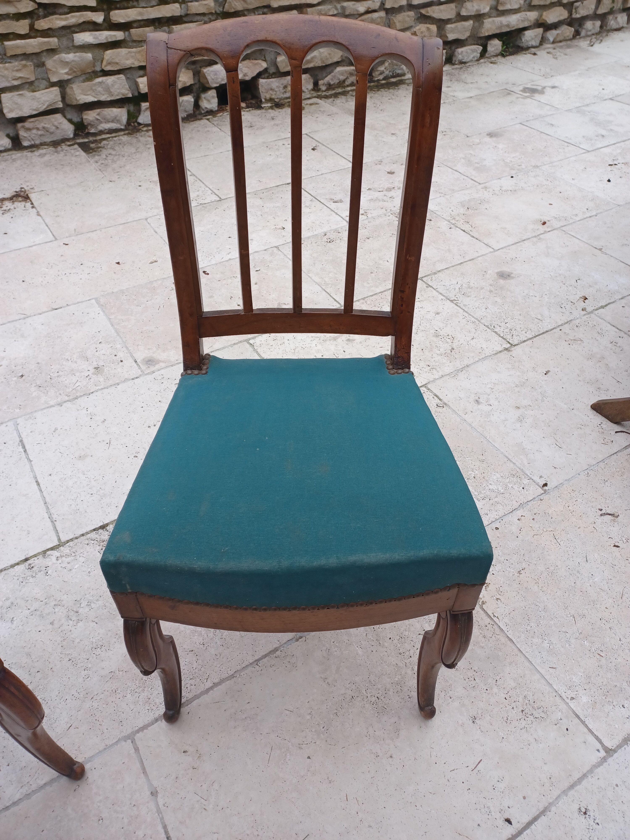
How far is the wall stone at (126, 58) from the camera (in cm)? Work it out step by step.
Edge pixels: (102, 60), (145, 57)
Real size ≈ 19.3 cm
Apparent size = √((145 - 102)² + (60 - 57)²) = 43 px
Focal length ≈ 610 px
Depth = focal length · real size / apparent size = 610 · 19.3 / 43 = 273.8 cm
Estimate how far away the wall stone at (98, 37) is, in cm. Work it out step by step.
Edge pixels: (73, 39), (124, 35)
Real size ≈ 22.0 cm
Apparent size = √((124 - 73)² + (39 - 35)²) = 51 px
Depth = focal length · real size / apparent size = 610 · 22.0 / 51 = 263.1 cm
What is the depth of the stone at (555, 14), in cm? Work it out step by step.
Edge pixels: (539, 21), (567, 11)
Real size ≈ 18.5 cm
Apparent size = √((567 - 539)² + (21 - 11)²) = 30 px
Depth = focal length · real size / apparent size = 610 · 18.5 / 30 = 376.2 cm
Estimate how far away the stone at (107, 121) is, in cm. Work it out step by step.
Edge pixels: (83, 122), (127, 117)
Real size ≈ 20.4 cm
Apparent size = √((127 - 83)² + (122 - 117)²) = 44 px
Depth = focal length · real size / apparent size = 610 · 20.4 / 44 = 282.8 cm
